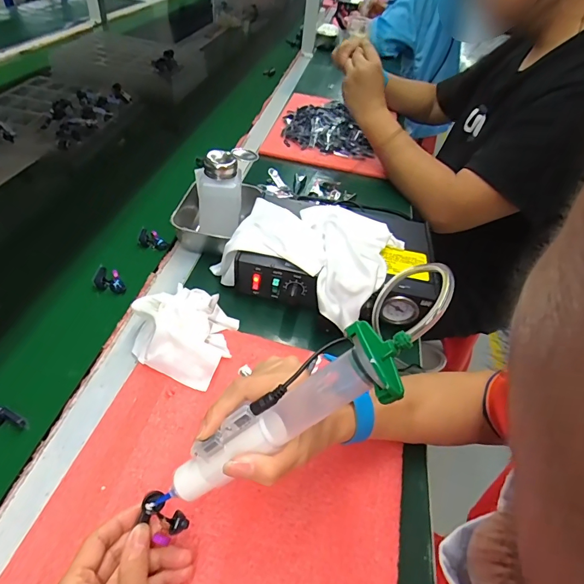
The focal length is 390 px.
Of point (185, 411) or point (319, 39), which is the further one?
point (319, 39)

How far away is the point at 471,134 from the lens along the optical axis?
0.829 metres

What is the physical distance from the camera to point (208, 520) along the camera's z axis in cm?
30.5

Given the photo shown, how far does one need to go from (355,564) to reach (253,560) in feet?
0.252

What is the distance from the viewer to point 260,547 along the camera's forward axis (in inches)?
11.73

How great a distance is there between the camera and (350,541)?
0.308 m

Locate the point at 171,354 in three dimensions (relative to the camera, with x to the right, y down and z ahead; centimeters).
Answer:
(-11.8, 6.1, 38.4)

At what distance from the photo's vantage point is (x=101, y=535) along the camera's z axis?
10.27 inches

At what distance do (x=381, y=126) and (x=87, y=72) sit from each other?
0.655 m

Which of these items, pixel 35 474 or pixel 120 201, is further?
pixel 120 201

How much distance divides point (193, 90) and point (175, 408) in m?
0.864

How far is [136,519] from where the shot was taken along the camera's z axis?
0.281 metres

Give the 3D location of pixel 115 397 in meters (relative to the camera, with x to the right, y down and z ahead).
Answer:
(-0.167, 0.099, 0.370)

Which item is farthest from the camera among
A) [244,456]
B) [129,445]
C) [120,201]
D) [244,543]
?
[120,201]

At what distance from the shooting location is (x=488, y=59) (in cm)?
85.9

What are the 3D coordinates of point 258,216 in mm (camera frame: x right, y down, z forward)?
(-43, -95, 497)

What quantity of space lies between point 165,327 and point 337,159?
52.1 centimetres

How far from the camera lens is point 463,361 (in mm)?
1101

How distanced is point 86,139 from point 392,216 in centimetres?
54.9

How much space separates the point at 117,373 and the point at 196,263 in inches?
7.43

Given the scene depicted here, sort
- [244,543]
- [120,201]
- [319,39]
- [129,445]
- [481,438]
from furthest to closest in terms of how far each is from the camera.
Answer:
[319,39]
[120,201]
[481,438]
[129,445]
[244,543]

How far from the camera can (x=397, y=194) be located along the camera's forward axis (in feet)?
2.329
